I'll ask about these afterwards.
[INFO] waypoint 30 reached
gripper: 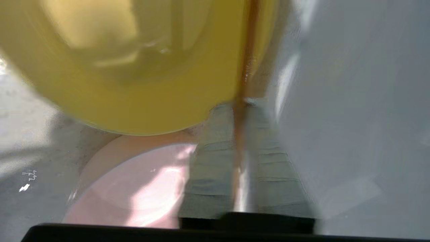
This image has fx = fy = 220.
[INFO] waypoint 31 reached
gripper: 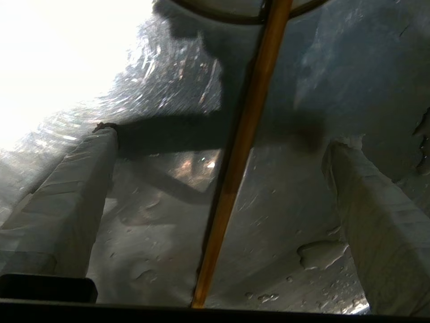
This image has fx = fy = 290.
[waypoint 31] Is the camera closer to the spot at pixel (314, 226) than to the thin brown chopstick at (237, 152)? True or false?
False.

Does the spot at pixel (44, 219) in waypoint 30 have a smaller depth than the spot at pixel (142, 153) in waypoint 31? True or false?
False.

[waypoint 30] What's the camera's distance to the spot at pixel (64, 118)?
Roughly 13.9 centimeters.

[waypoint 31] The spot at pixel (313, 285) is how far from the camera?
Roughly 18.3 centimeters.

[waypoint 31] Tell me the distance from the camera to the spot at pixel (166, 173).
Roughly 13.4 centimeters.

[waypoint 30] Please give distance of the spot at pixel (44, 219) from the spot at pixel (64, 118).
Roughly 8.4 centimeters.

